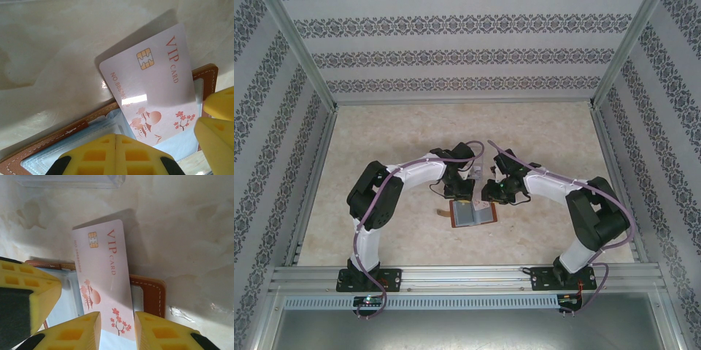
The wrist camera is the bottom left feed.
Sanity check: how long is the pink credit card at pixel column 104, row 277 really?
8.5 cm
How far back from the lens is the brown card holder at pixel column 150, row 293?
9.0 cm
What is the direct line distance between the pink credit card at pixel column 104, row 277 and the brown card holder at pixel column 150, row 293?
3.5 cm
